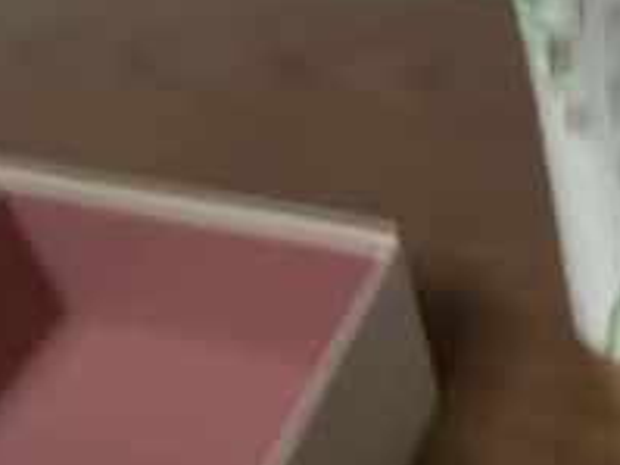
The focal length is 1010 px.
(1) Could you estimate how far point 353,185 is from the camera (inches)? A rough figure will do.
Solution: 20 inches or so.
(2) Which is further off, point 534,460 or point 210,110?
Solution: Point 210,110, it's more distant.
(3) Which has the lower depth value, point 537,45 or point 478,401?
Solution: Going with point 537,45.
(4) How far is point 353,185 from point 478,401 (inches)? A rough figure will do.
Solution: Roughly 6 inches.
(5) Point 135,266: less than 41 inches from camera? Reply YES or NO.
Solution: YES
